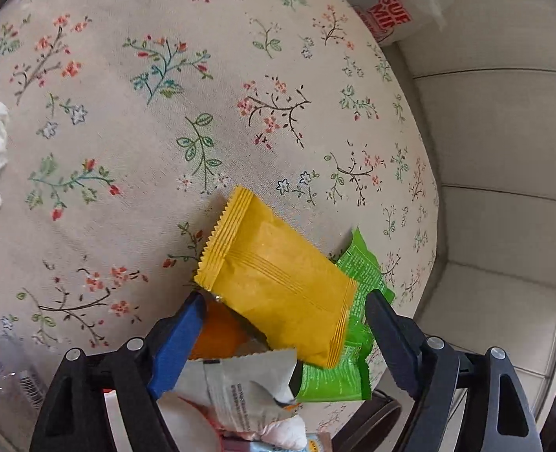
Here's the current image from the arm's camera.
What distance separates the surface at x=236, y=258 from the camera, in millimetres?
110 millimetres.
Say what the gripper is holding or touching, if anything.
The gripper appears to be holding a yellow-orange wrapper, with a green part beside it.
Judging from the image, how far is the yellow wrapper at x=275, y=286 from the surface at x=142, y=207, in millimetres?
79 millimetres.
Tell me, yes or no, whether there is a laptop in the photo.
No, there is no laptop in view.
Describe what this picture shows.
Two dark gripper fingers reach toward a yellow-orange and green wrapper among other items on a light surface with a floral pattern, with grey fabric folds at the right.
From the camera, how far is the surface at x=88, y=310, in millimetres?
94 millimetres.
Which is more close to camera, the yellow wrapper at x=275, y=286 or the surface at x=399, y=413?
The yellow wrapper at x=275, y=286.
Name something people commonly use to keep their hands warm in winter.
Gloves or mittens
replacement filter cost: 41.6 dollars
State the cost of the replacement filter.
41.6 dollars
